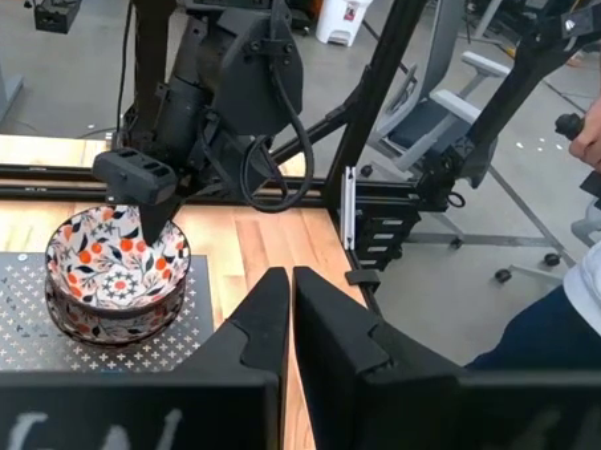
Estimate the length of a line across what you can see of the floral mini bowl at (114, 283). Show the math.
Actual size ≈ 12.0 cm
Edges: (48, 275), (186, 275)
Size in pixels = 186 - 48 = 138 px
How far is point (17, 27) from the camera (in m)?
3.021
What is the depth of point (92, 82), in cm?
268.2
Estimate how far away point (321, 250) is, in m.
0.792
